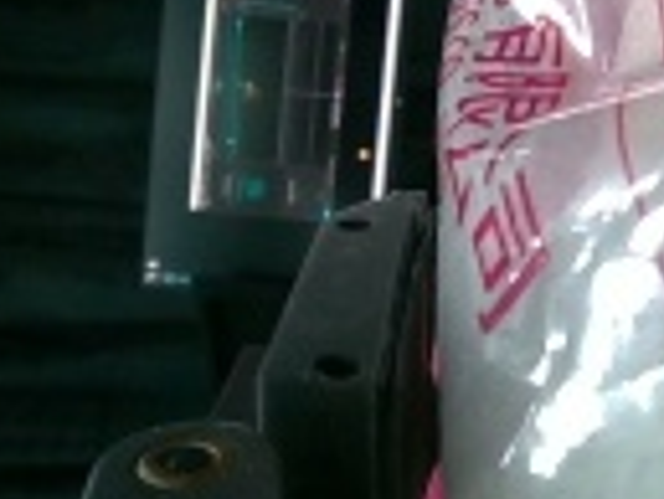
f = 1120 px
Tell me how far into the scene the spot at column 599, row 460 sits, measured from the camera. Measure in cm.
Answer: 8.0 centimeters.
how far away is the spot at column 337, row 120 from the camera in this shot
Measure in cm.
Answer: 178.1 centimeters.
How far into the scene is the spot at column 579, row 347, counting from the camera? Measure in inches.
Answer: 3.2 inches.
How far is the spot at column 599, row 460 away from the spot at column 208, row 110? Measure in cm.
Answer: 176.8 centimeters.
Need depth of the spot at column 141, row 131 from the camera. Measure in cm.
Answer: 233.5 centimeters.
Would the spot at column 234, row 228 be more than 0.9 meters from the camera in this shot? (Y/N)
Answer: Y.
